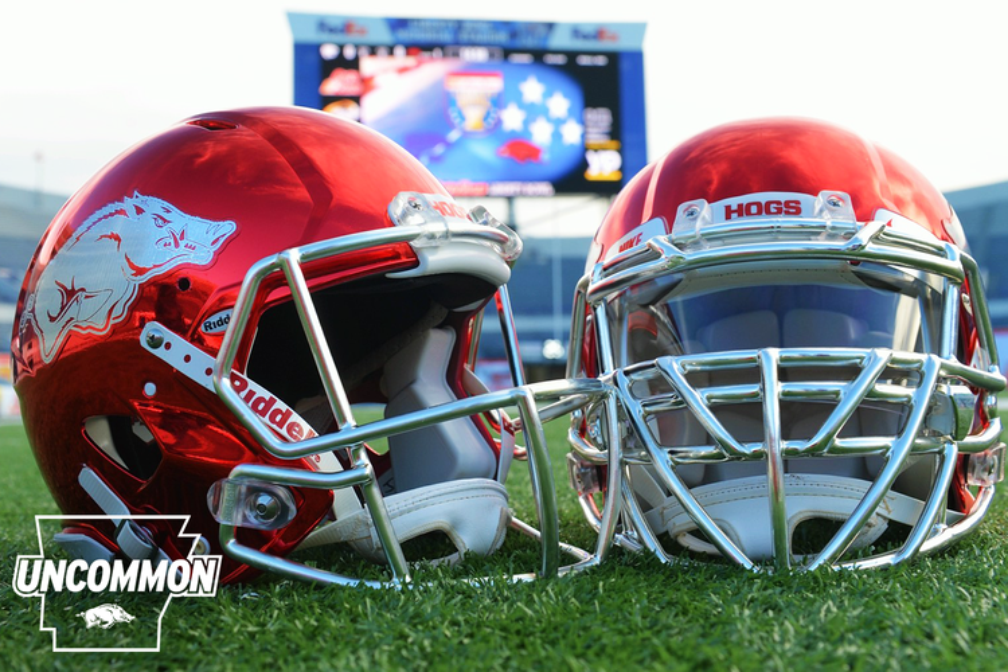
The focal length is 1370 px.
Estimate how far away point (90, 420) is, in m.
0.751
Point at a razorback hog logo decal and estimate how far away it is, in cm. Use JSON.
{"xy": [114, 265], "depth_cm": 74.0}
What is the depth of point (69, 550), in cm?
78.2
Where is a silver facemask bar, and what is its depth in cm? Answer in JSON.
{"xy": [385, 426], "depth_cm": 66.8}
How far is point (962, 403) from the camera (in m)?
0.743
